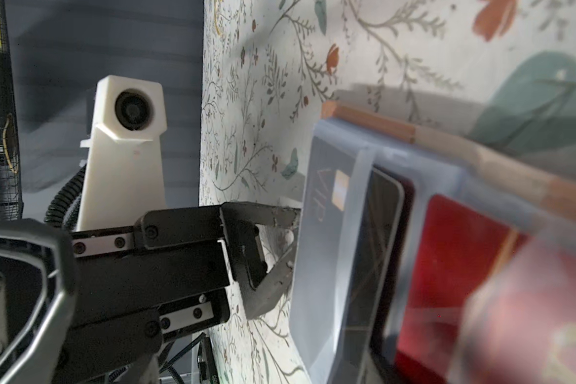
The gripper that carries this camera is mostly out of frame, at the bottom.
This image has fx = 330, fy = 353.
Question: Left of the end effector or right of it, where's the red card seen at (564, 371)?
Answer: Right

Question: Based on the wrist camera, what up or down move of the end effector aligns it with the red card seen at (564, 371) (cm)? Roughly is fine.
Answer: Up by 4cm

